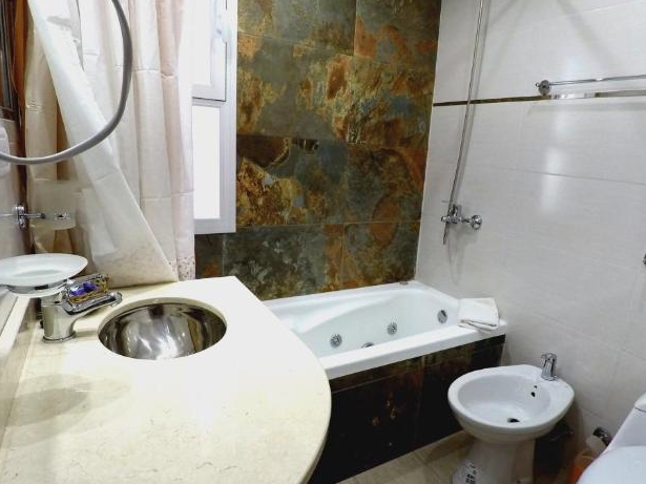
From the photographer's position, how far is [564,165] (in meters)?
1.70

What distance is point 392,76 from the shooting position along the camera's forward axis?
7.60 ft

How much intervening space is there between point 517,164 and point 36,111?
1.84 m

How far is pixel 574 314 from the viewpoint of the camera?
168 centimetres

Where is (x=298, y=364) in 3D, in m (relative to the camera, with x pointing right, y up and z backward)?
(-0.05, -0.27, -0.95)

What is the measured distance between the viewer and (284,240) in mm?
2263

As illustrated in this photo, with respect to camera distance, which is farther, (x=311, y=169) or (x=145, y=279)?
(x=311, y=169)

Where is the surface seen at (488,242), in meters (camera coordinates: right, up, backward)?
(0.87, 0.00, -2.09)

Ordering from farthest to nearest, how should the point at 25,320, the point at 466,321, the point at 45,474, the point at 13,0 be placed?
the point at 466,321
the point at 13,0
the point at 25,320
the point at 45,474

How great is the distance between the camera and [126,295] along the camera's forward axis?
4.77 feet

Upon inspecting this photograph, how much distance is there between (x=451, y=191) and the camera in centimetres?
232

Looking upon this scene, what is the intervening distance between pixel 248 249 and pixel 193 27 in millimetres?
994

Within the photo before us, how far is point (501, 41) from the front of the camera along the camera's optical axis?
6.52ft

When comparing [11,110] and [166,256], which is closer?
[11,110]

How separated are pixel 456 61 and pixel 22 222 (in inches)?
80.9

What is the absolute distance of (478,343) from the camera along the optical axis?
6.23 feet

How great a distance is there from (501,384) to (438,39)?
1895mm

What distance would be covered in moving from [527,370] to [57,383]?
171 centimetres

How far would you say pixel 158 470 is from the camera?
65cm

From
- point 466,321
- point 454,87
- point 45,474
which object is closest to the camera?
point 45,474

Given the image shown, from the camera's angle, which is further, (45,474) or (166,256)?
(166,256)

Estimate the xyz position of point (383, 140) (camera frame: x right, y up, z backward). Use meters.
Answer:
(0.36, 0.57, -2.38)

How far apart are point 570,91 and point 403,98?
0.92 metres
